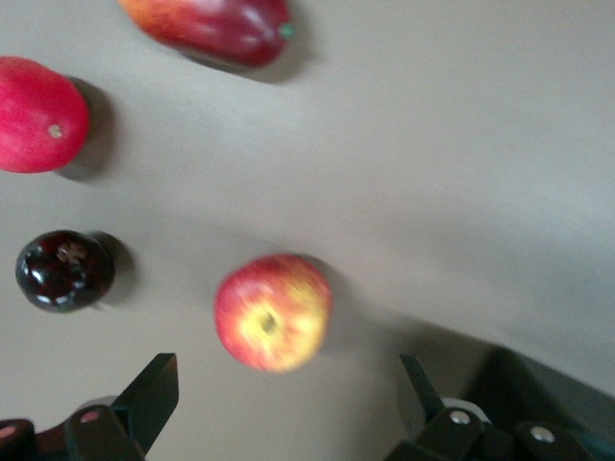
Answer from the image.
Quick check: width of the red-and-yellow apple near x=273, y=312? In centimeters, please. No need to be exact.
About 7 centimeters.

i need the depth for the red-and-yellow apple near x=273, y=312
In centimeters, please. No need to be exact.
About 22 centimeters.

